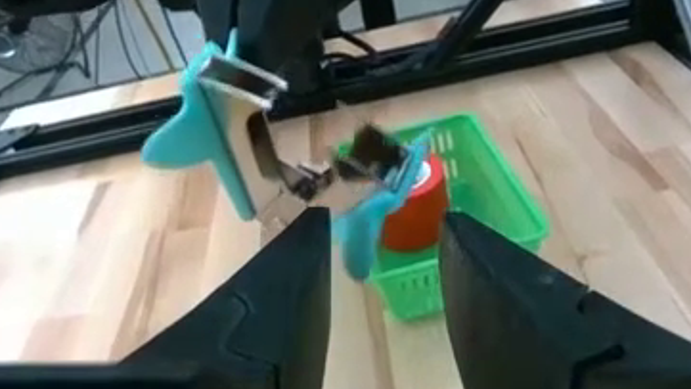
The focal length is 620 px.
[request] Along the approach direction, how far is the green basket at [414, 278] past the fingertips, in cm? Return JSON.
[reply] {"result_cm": 24.2}
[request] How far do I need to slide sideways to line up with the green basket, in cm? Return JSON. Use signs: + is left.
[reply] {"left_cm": -4.3}
